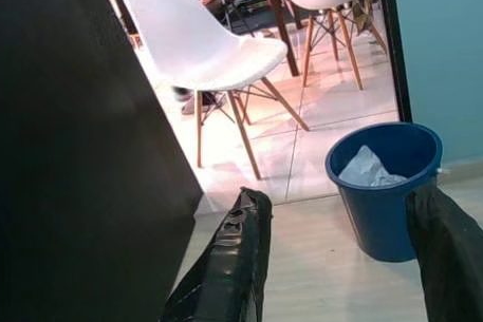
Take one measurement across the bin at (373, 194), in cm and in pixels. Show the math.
Physical span ≈ 33.3 cm
Opposite edges: (360, 245), (393, 123)
Apparent span = √((393 - 360)² + (245 - 123)²) = 126 px
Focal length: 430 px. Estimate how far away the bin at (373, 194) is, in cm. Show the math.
Depth = focal length · physical span / apparent span = 430 · 33.3 / 126 = 113.6 cm
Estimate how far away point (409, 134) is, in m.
1.128
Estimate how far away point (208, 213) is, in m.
1.449
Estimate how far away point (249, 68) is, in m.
1.454
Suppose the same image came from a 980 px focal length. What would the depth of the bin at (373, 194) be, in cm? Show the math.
Depth = focal length · physical span / apparent span = 980 · 33.3 / 126 = 259.0 cm
